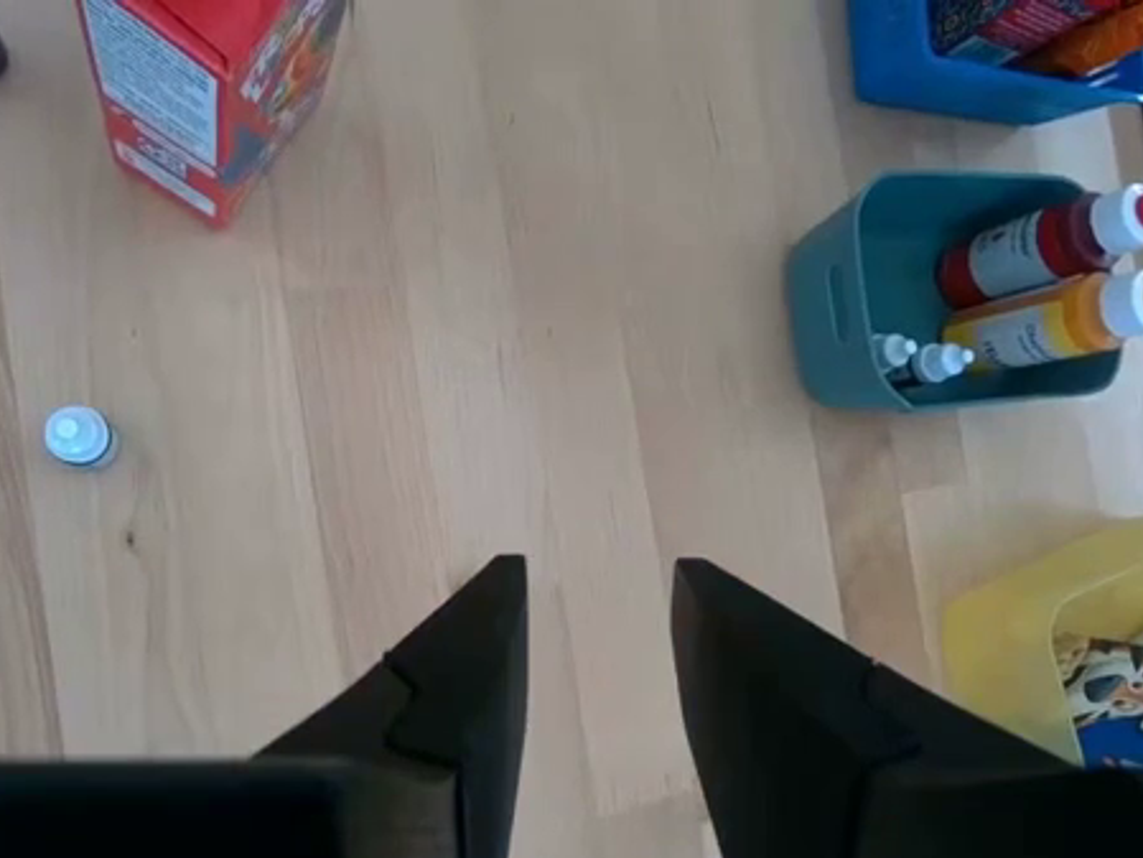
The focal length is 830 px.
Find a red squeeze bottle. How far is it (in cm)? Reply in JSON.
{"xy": [1070, 240], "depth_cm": 36.4}
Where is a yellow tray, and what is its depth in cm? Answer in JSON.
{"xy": [1108, 571], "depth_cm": 38.1}
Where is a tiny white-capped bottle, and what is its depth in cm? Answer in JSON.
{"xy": [80, 436], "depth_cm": 25.3}
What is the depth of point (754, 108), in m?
0.401
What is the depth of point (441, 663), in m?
0.073
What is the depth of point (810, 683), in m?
0.070
